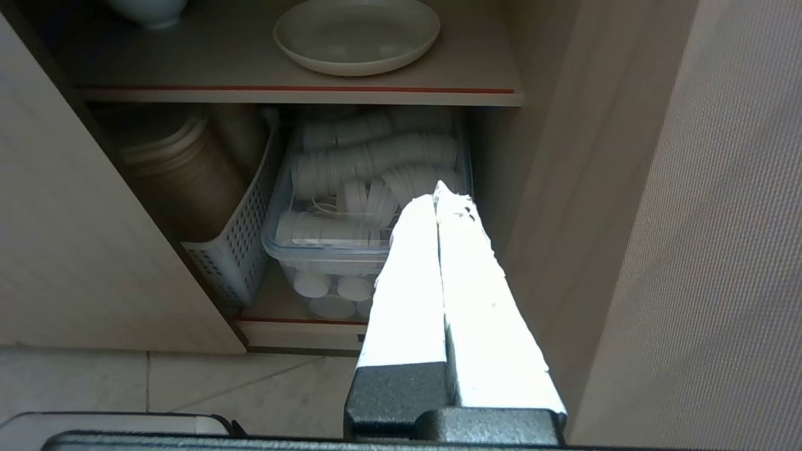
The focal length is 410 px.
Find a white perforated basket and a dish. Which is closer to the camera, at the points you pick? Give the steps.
White perforated basket: pixel (229, 257), depth ≈ 61.8 cm
Dish: pixel (349, 38), depth ≈ 52.3 cm
Compare the depths: 52.3 < 61.8
Answer: dish
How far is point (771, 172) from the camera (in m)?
0.139
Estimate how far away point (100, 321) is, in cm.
61.9
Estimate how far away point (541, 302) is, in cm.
36.6
